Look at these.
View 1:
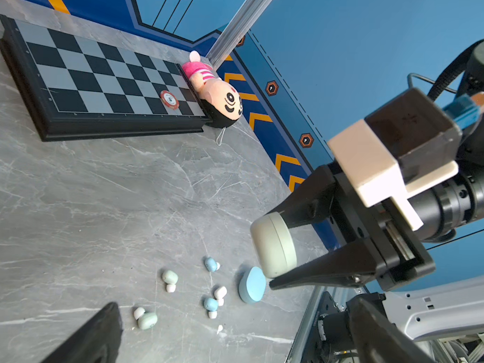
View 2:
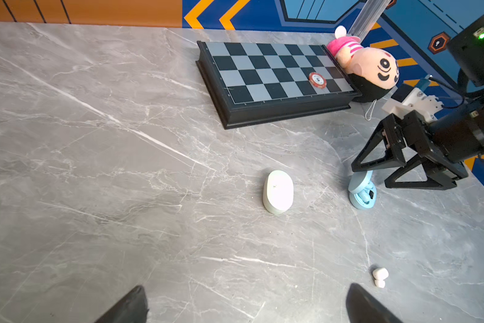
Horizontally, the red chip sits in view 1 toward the left.
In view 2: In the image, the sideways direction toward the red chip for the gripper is right.
